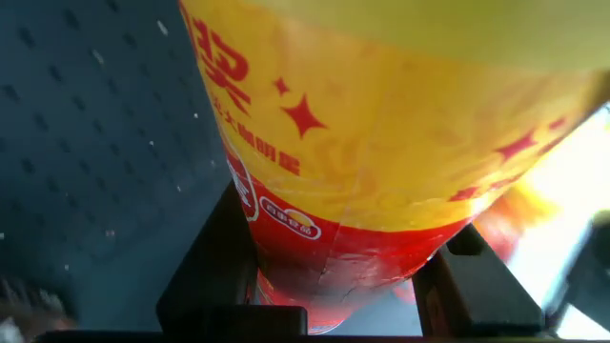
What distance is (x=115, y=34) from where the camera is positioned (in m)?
0.210

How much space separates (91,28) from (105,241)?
20.2 cm

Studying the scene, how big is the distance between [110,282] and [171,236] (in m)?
0.068

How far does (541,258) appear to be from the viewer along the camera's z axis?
16.58 inches

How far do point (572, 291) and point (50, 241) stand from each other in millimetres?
598

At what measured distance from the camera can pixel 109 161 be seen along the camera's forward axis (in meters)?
0.259

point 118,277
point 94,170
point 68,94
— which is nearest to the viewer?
point 68,94

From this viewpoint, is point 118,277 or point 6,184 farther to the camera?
point 118,277

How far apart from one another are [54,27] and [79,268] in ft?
0.737

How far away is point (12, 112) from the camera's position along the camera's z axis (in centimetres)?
19.1

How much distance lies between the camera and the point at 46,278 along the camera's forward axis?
27.9 cm

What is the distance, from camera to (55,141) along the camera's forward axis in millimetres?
219

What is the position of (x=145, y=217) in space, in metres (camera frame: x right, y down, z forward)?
(-0.170, 0.046, 0.328)

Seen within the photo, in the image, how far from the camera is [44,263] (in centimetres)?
26.9

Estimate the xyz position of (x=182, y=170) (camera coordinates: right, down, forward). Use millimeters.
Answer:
(-131, -4, 329)

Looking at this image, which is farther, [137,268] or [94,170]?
[137,268]

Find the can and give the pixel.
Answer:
(381, 144)

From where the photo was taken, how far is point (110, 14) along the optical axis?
0.201 m
